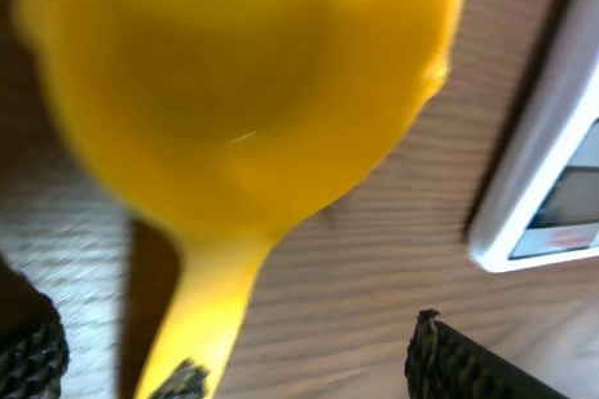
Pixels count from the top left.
To bring the white scale at <564, 207> to the bright yellow long-handled scoop at <242, 75>, is the motion to the right or to the left in the image?
A) right B) left

B) left

Select farther or closer: relative to the camera, which way must the bright yellow long-handled scoop at <242, 75> move to reach the white scale at <564, 207>?
A) closer B) farther

B) farther

Taking the bright yellow long-handled scoop at <242, 75> as the starting point, is the white scale at <564, 207> up or down in the frame?
A) up B) down

B) down

